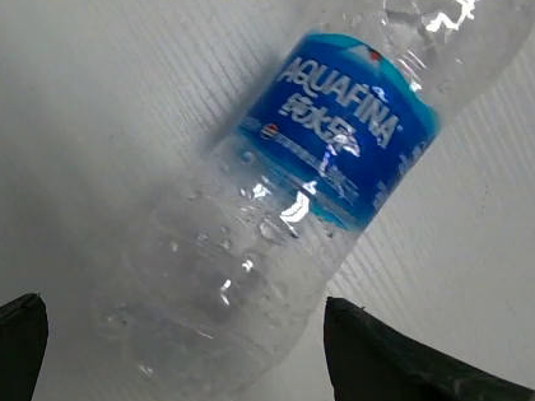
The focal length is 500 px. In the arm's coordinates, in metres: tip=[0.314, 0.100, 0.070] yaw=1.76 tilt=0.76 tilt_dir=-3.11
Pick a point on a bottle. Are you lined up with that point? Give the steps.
Bottle: pixel (212, 297)
Going straight down, the gripper lands at: (168, 272)
Error right in the picture ≈ 0.018 m
Error up in the picture ≈ -0.011 m
Picture right, in the arm's axes = (cos(yaw), sin(yaw)) = (cos(1.76), sin(1.76)) = (-0.188, 0.982)
Picture up, in the arm's axes = (-sin(yaw), cos(yaw)) = (-0.982, -0.188)
Move = error right × picture right + error up × picture up = 0.018 × (-0.188, 0.982) + (-0.011) × (-0.982, -0.188) = (0.007, 0.020) m
Goal = tip + move = (0.314, 0.100) + (0.007, 0.020) = (0.321, 0.120) m
Distance to move = √(0.007² + 0.020²) = 0.021 m
Lined up (within 0.02 m)? 0.021 ≥ 0.02, so no
